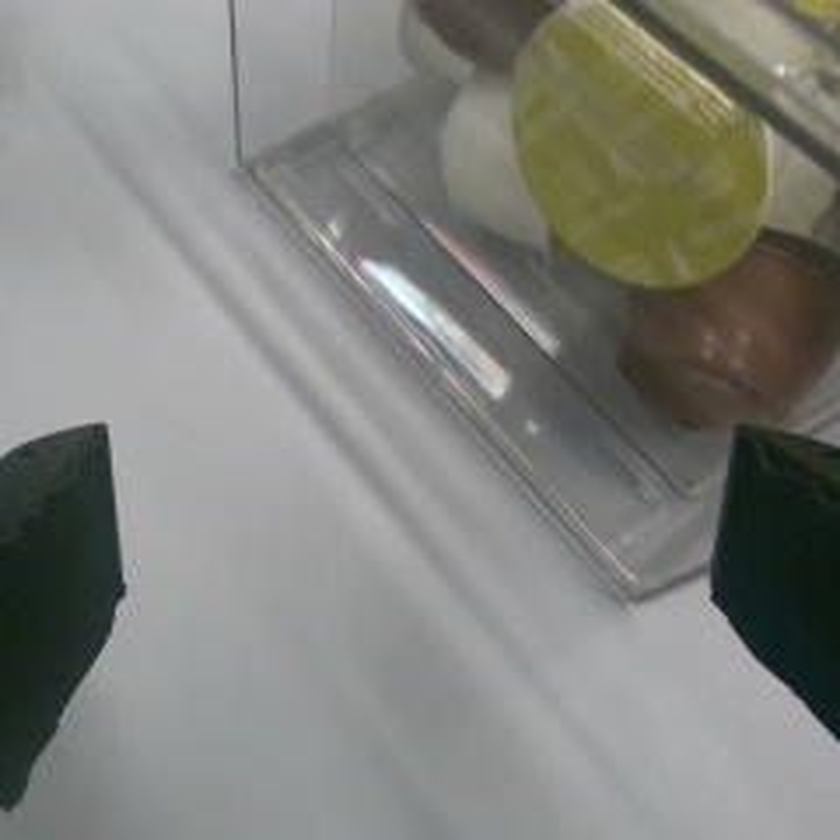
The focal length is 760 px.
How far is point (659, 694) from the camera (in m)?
0.164
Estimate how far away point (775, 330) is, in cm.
14.5
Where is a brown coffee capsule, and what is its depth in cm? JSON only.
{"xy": [733, 341], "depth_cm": 14.8}
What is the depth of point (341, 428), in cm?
18.4
